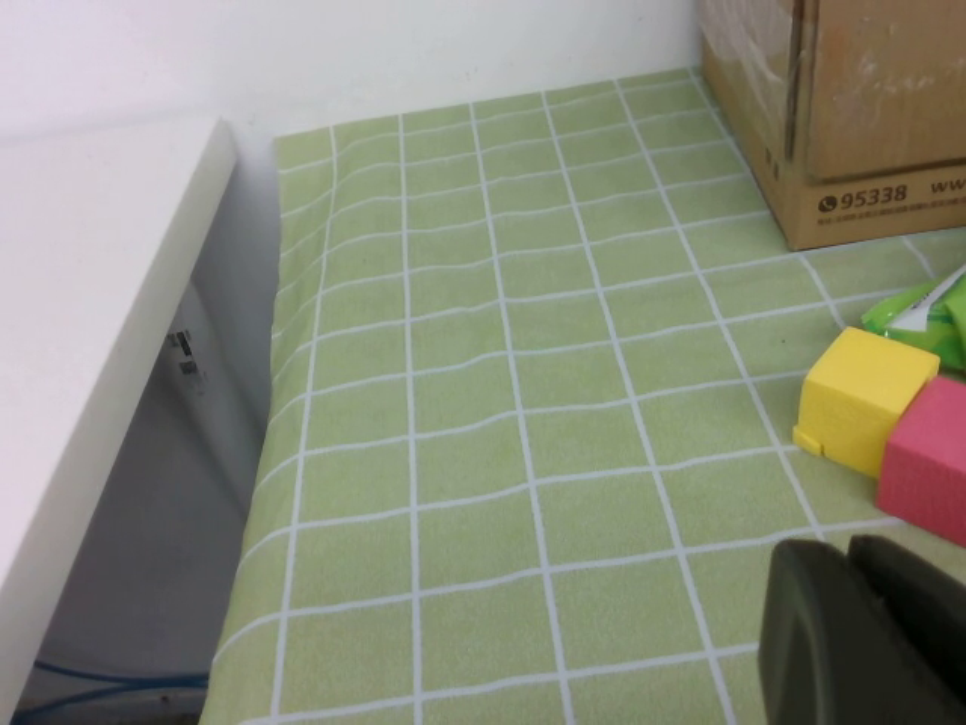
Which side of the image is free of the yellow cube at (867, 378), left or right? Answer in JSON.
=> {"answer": "left"}
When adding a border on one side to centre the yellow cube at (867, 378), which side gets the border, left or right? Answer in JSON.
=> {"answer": "right"}
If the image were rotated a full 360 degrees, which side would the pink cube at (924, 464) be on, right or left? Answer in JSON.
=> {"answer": "right"}
